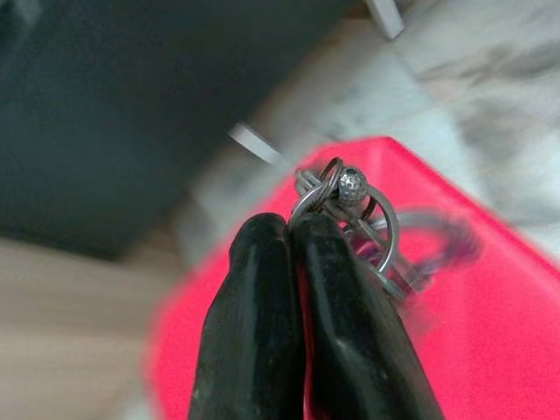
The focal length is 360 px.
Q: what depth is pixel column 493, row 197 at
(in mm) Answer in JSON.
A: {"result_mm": 577}
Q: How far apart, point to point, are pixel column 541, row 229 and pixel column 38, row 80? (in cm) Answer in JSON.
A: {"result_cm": 73.4}
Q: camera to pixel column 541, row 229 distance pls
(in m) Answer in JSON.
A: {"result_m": 0.528}
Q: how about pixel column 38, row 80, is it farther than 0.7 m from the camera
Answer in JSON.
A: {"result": false}
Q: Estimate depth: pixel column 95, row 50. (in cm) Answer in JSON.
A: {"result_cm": 45.6}
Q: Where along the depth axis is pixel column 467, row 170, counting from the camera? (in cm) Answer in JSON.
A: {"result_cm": 61.2}
